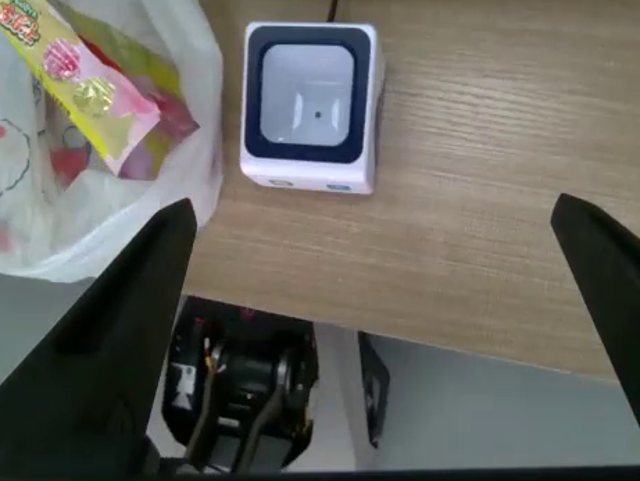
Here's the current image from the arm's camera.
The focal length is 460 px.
Input: Depth order question: does the spot at pixel (x=568, y=186) come after the pouch @ (x=75, y=71) going away from the camera? Reply YES or NO.
Output: YES
Input: Quick one: depth of the scanner @ (x=308, y=106)? Measure in meters.
Output: about 0.308 metres
Input: Judging from the image, how far is the spot at pixel (x=210, y=273) from the pouch @ (x=75, y=71)? Measure in meters.
Output: about 0.190 metres
Input: In this image, is the spot at pixel (x=210, y=273) over 0.18 metres away from the camera? Reply YES or NO.
Output: YES
